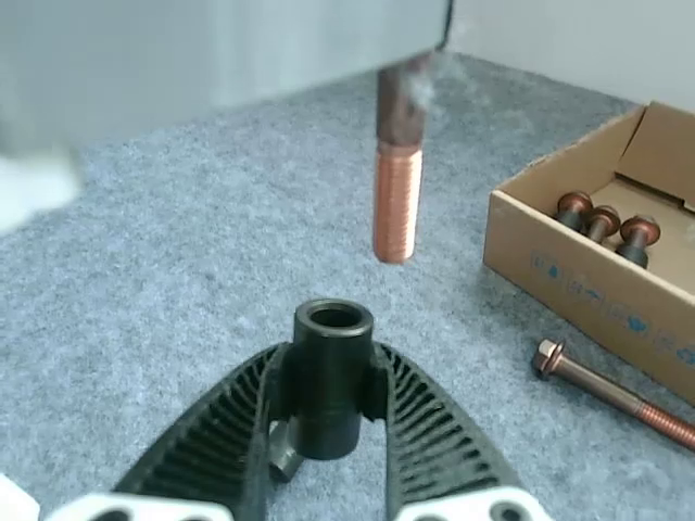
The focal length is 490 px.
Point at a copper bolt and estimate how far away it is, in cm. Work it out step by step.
Position in the image: (602, 219)
Edge pixels: (588, 232), (617, 211)
Size in the image = sqrt((617 - 588)^2 + (232 - 211)^2) = 36 px
True size: about 2.2 cm
Depth = focal length * true size / size in the image = 490 * 2.2 / 36 = 29.9 cm
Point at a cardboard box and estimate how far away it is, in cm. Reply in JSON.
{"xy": [633, 163], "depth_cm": 33.2}
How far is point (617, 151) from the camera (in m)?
0.33
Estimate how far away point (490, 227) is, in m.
0.27
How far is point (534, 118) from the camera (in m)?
0.42
